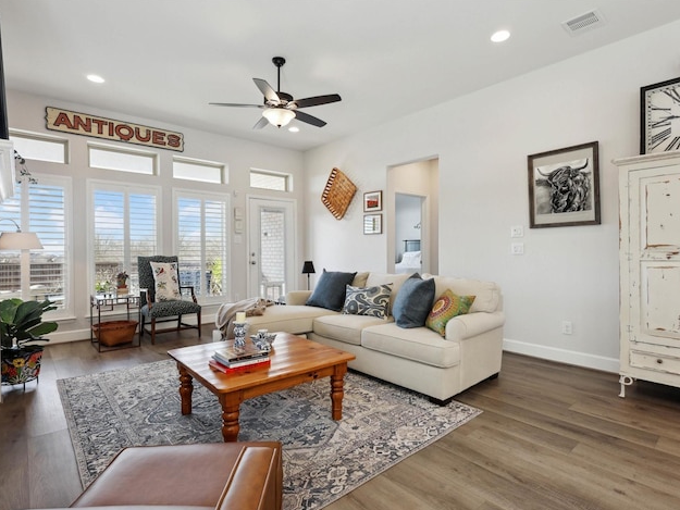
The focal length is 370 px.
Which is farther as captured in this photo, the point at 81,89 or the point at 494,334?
the point at 81,89

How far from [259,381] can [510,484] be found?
1.33 metres

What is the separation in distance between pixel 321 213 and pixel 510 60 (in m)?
3.70

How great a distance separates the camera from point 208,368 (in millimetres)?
2248

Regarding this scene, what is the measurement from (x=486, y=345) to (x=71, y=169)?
5.15m

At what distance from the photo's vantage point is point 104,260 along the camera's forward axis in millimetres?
4840

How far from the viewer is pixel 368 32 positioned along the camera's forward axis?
3127 mm

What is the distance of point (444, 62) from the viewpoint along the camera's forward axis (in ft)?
11.9

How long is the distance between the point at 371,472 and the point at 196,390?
5.51ft

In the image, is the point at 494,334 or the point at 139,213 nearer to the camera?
the point at 494,334

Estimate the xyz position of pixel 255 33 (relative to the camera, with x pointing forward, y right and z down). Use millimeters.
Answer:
(3126, -718, -1878)

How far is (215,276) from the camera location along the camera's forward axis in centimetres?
578

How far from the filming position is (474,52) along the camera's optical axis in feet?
11.3

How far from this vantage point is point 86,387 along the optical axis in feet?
9.86

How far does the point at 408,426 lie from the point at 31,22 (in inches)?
165

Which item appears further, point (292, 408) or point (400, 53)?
point (400, 53)

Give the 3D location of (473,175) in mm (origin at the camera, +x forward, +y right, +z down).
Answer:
(4323, 1567, -931)

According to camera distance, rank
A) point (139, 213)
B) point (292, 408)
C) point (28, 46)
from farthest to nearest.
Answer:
point (139, 213)
point (28, 46)
point (292, 408)

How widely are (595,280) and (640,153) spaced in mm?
1133

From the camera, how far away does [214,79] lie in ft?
13.1

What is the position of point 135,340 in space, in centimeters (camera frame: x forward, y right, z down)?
(466, -258, 108)

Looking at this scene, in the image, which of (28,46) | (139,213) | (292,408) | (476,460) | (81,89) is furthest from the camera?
(139,213)

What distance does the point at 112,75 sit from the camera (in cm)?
387
